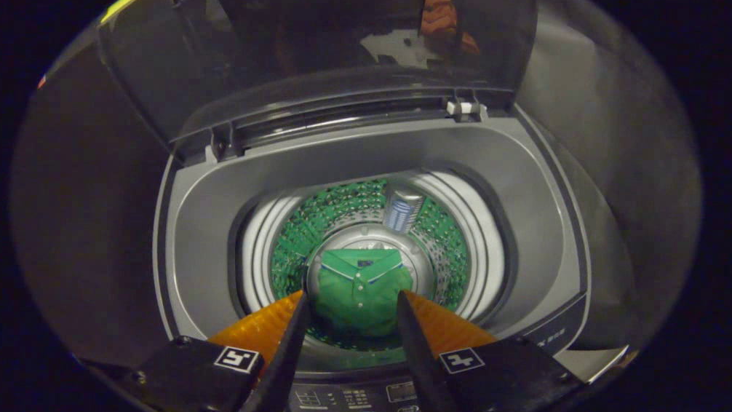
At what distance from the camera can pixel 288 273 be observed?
0.226 m

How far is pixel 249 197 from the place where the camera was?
232mm

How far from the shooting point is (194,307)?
14.1 cm

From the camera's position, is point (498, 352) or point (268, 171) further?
point (268, 171)

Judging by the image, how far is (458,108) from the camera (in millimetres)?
195

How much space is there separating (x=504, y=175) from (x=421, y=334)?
18.5cm

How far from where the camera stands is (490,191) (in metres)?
0.226

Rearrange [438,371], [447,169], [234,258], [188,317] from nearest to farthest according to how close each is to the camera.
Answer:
[438,371] → [188,317] → [234,258] → [447,169]

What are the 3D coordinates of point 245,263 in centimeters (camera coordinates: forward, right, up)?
(21.9, -12.7, -7.0)

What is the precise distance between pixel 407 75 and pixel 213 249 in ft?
0.879

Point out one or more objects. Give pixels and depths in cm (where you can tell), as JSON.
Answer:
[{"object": "green collared shirt", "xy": [359, 288]}, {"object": "dark translucent lid", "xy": [315, 33], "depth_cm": 12.4}, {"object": "grey top-loading washing machine", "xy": [366, 157], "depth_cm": 21.9}]

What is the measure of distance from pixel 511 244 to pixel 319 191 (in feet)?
0.700

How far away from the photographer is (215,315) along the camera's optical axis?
0.501ft

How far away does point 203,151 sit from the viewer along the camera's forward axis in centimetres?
18.8

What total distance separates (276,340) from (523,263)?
0.210 m

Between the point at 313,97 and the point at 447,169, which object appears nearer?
the point at 313,97

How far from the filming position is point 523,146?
0.169 metres

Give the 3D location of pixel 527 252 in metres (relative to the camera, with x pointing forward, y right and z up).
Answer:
(0.175, 0.151, -0.050)
